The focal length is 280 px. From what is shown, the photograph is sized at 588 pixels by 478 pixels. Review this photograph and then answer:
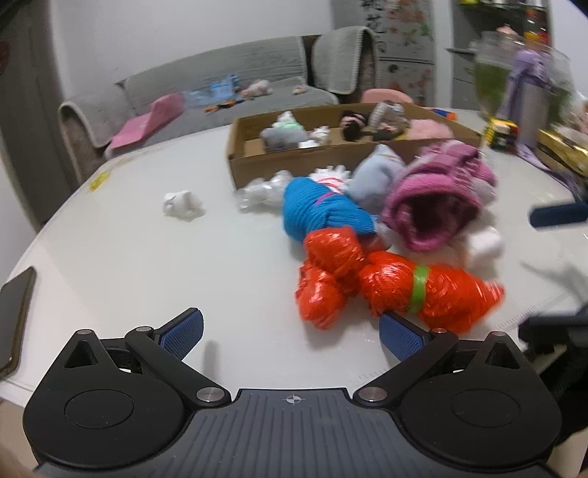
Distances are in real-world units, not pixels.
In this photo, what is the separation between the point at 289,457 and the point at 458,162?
210 mm

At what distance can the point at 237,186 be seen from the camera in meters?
0.28

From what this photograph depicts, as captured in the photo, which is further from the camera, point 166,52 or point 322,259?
point 166,52

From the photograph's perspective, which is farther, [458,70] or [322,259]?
[458,70]

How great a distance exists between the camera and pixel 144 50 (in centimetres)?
124.9

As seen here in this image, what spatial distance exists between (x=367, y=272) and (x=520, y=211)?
23.6 centimetres

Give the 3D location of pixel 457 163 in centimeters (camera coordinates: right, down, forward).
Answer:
(12.1, -6.4, 17.0)

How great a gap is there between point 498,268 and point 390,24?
60.65 inches

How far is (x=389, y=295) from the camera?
0.446 feet

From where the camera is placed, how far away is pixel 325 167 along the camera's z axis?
0.28 meters

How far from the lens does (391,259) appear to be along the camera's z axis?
147mm

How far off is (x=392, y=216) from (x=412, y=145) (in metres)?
0.17

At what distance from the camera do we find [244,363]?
0.490ft

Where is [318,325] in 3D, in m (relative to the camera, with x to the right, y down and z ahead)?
(0.015, 0.043, 0.155)

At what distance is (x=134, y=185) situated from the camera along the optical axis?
386 mm

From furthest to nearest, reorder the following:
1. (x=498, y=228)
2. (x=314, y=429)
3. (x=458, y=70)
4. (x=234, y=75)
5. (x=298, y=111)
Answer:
(x=234, y=75)
(x=458, y=70)
(x=298, y=111)
(x=498, y=228)
(x=314, y=429)

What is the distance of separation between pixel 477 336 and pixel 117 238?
350mm

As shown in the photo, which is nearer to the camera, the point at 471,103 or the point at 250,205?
the point at 250,205

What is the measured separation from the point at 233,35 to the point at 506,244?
186.7cm

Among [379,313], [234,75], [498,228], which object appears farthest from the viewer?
[234,75]

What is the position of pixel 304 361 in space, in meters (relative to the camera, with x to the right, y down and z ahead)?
(0.007, 0.062, 0.147)

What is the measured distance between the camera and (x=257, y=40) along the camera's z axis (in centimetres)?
138.3

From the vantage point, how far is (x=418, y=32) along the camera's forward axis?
1062 mm
